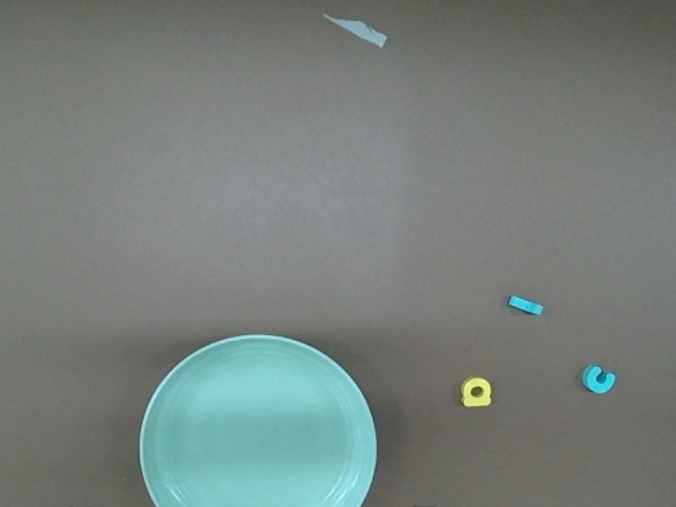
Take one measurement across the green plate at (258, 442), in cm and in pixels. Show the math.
True size ≈ 19.6 cm
Edge pixels: (140, 448), (376, 448)
Size in pixels = 376 - 140 = 236 px
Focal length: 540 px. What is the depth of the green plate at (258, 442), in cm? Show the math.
Distance = focal length × true size / size in pixels = 540 × 19.6 / 236 = 44.8 cm
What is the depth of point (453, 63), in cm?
44.1
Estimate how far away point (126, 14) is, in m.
0.431
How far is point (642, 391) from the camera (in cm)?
47.6
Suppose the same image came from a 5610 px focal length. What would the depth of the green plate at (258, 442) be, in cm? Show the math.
Distance = focal length × true size / size in pixels = 5610 × 19.6 / 236 = 465.9 cm
